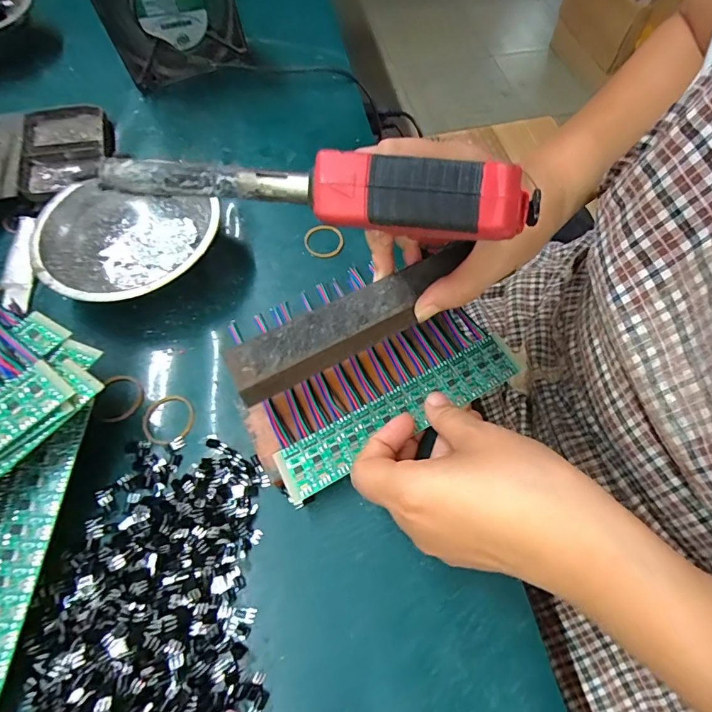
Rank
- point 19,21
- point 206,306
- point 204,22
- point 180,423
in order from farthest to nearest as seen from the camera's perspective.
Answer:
1. point 19,21
2. point 204,22
3. point 206,306
4. point 180,423

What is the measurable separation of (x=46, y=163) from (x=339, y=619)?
0.43 m

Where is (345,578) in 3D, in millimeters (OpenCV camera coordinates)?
(-4, 125, 254)

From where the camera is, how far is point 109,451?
29.2 centimetres

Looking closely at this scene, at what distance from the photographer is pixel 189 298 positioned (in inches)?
13.29

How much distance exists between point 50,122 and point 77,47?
14.3 centimetres

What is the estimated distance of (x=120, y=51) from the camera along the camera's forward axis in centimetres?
41.9

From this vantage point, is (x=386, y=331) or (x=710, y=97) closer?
(x=710, y=97)

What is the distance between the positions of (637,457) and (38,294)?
0.43 m

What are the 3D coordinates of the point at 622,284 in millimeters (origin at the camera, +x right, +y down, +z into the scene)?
(138, -37, 209)

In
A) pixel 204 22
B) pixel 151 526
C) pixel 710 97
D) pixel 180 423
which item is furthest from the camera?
pixel 204 22

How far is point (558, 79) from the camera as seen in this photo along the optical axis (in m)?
1.53

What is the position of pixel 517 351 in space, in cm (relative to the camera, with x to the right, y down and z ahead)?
(15.3, -0.5, 39.3)

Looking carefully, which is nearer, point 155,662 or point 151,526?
point 155,662

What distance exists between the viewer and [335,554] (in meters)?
0.26

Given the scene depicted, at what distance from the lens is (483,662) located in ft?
0.76

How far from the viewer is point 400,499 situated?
20.6 centimetres

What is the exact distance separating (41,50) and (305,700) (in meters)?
0.65

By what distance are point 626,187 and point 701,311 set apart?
76 millimetres

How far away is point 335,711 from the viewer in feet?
0.75

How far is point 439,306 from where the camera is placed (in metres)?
0.25

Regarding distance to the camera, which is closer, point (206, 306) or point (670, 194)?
point (670, 194)

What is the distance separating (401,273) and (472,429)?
0.351 ft
